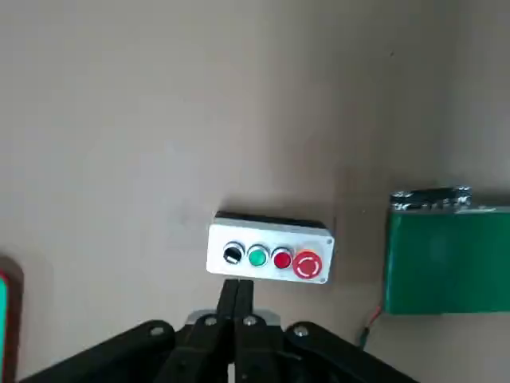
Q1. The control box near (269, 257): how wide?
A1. around 3.1 in

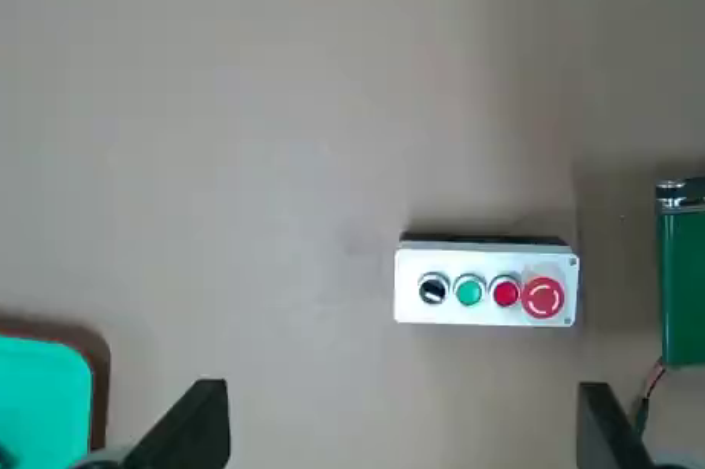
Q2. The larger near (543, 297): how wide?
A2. around 1.5 in

